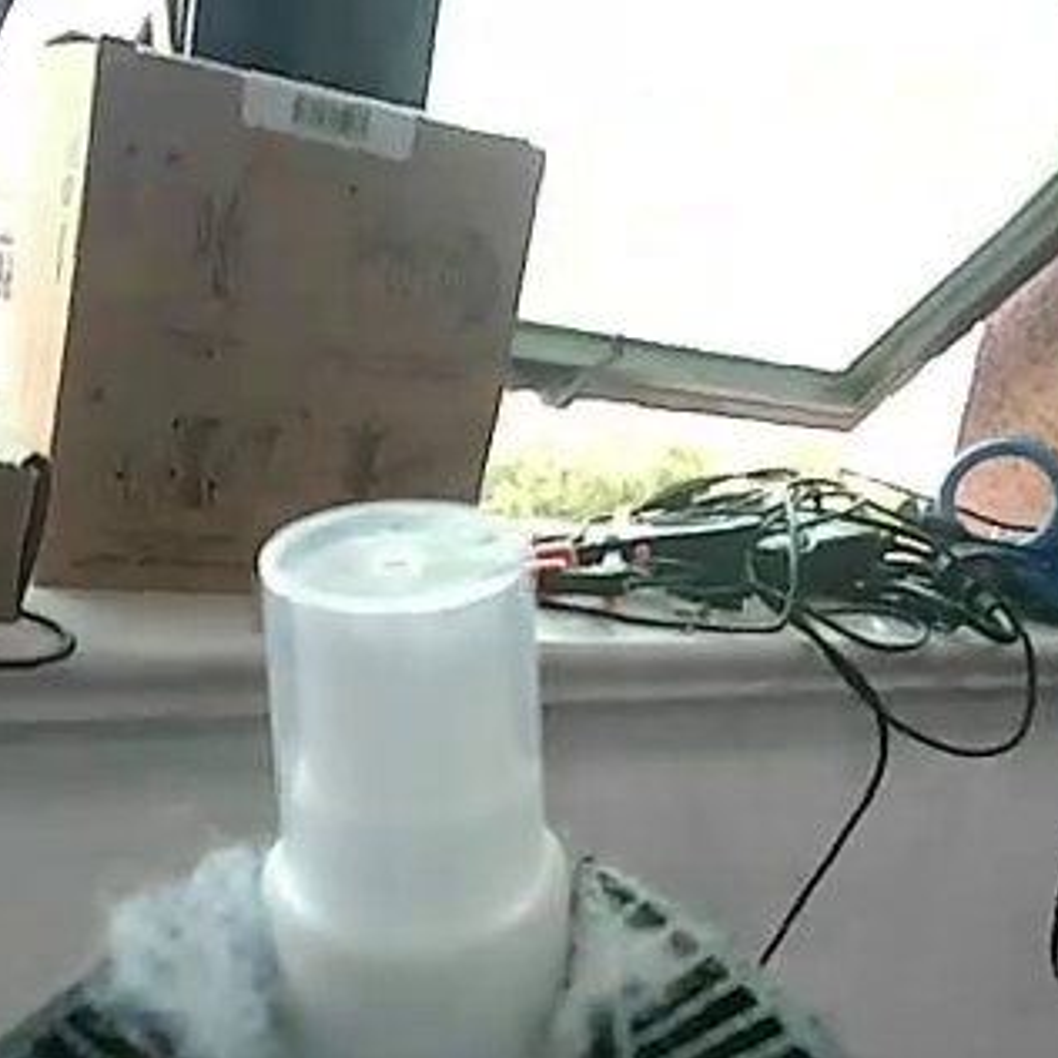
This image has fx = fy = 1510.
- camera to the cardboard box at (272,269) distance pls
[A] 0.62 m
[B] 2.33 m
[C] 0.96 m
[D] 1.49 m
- A
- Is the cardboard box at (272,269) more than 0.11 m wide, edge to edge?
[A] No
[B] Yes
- B
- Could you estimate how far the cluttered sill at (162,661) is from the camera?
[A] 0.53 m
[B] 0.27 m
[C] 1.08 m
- A
